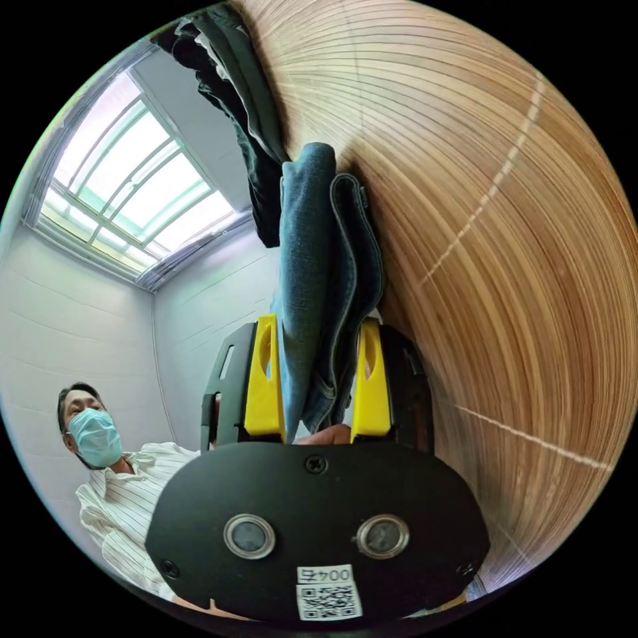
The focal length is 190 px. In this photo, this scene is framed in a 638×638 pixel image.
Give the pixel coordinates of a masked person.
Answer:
(100, 438)

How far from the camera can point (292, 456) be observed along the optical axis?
4.6 cm

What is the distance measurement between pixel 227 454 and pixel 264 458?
0.041 feet

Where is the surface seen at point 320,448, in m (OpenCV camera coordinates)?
(0.000, 0.038, 0.048)

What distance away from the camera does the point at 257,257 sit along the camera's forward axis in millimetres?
2305

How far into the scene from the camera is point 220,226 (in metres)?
2.215

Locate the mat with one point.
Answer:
[498,232]

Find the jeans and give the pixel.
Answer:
(306, 232)

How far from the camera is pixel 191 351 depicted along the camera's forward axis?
2153 millimetres

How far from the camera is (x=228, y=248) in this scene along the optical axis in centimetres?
238.1

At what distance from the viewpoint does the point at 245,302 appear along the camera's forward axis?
7.225 ft

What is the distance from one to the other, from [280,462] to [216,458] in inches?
0.84

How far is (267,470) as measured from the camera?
0.137 ft

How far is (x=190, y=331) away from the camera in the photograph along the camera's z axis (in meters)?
2.208

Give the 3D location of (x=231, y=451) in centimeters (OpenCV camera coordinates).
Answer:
(-2.8, 4.0, 4.6)
